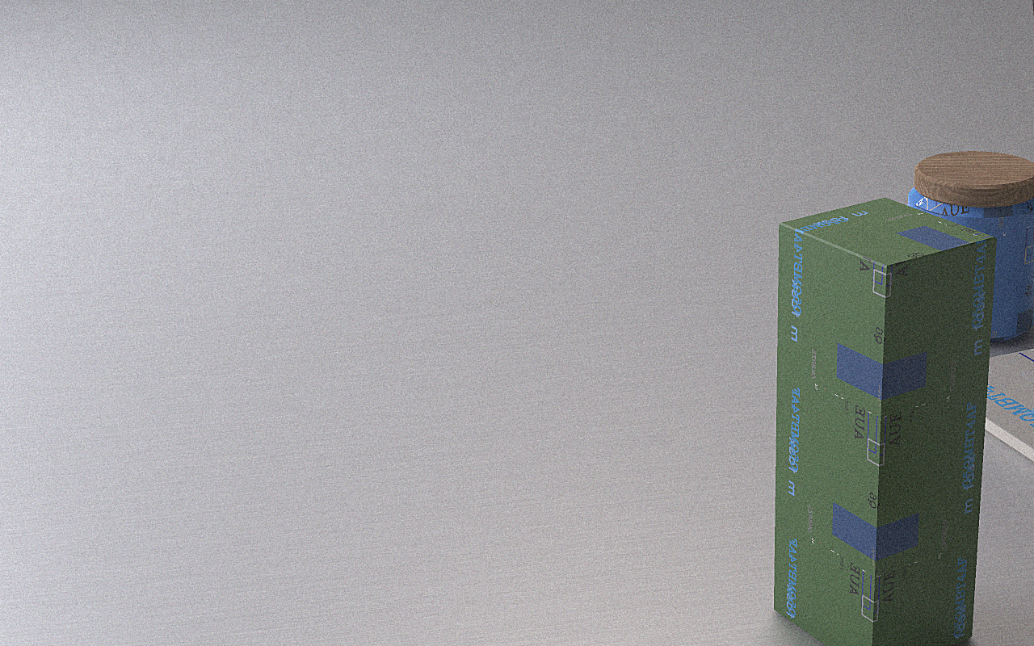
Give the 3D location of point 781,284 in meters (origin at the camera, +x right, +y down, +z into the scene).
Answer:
(0.118, -0.017, 0.777)

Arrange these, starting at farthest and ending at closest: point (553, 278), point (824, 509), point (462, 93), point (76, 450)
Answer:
point (462, 93)
point (553, 278)
point (76, 450)
point (824, 509)

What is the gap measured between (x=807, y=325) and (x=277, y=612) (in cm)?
30.0

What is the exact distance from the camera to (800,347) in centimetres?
77.5

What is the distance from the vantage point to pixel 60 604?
0.877m

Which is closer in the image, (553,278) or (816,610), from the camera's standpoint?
(816,610)

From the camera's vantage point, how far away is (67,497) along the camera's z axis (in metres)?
0.988

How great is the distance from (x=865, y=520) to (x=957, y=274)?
11.6 cm

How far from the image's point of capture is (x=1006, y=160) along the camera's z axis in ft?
3.750

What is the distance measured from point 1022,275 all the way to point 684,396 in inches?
9.37

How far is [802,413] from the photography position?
78.5 centimetres

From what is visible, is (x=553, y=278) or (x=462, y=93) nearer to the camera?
(x=553, y=278)

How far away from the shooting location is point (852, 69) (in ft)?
6.026

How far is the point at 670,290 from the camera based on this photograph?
1.252 m

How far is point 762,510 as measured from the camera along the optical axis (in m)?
0.937

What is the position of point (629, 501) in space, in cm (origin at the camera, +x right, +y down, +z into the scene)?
(6.2, 9.8, 95.3)

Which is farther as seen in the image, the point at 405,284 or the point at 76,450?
the point at 405,284

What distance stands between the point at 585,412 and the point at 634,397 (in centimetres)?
3.7

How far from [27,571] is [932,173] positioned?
612 millimetres

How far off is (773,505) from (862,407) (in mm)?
207

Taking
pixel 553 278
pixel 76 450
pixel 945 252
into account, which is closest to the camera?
pixel 945 252

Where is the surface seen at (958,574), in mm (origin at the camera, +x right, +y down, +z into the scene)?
(202, 115, 793)

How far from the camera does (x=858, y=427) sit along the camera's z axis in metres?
0.751
